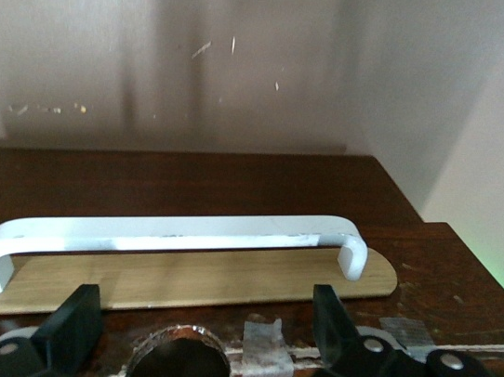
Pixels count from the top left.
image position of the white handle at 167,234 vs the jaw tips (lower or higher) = higher
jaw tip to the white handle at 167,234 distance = 3.6 centimeters
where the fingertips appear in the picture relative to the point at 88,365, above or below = above
